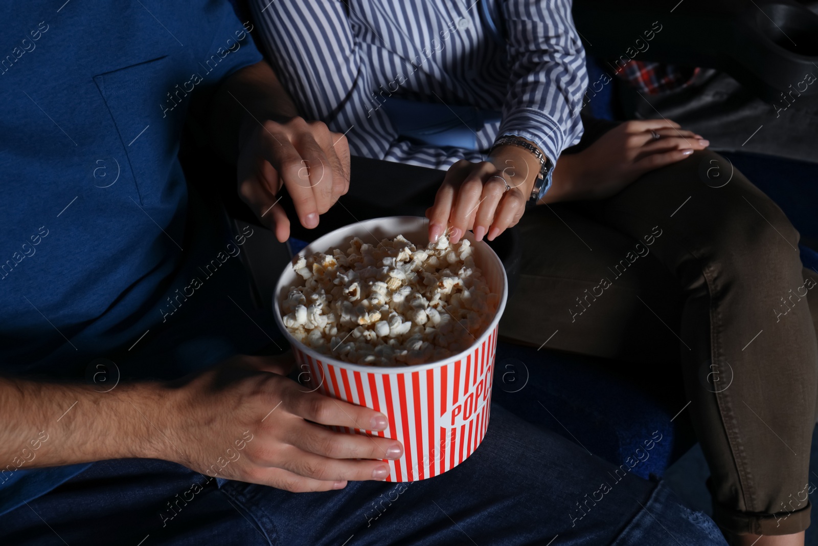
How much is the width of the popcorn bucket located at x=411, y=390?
20.3 centimetres
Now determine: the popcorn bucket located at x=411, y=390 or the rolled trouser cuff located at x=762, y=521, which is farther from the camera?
The rolled trouser cuff
